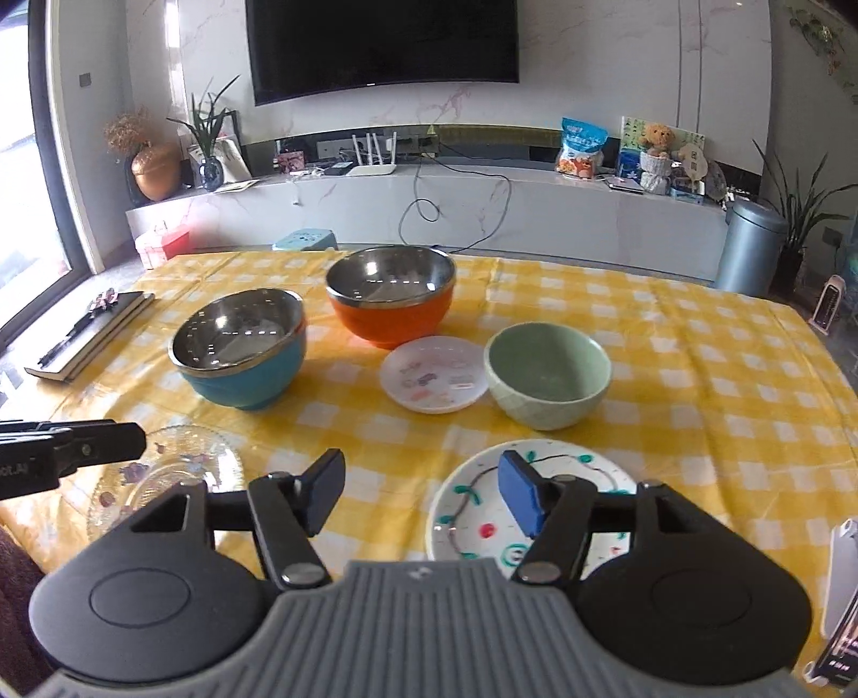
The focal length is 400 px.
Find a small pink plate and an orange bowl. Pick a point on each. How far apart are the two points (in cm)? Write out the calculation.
Small pink plate: pixel (434, 372), depth ≈ 37.2 cm
Orange bowl: pixel (391, 303), depth ≈ 34.6 cm
Gap in the image plane ≈ 7.2 cm
Depth gap = 37.2 − 34.6 = 2.6 cm
Distance = √(gap in the image plane² + depth gap²) = √(7.2² + 2.6²) = 7.7 cm
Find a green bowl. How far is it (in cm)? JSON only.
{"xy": [546, 376], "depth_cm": 34.0}
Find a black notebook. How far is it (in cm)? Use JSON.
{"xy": [90, 335], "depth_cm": 43.4}
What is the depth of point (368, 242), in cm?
170.6
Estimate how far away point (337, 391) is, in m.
0.36
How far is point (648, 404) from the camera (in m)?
0.33
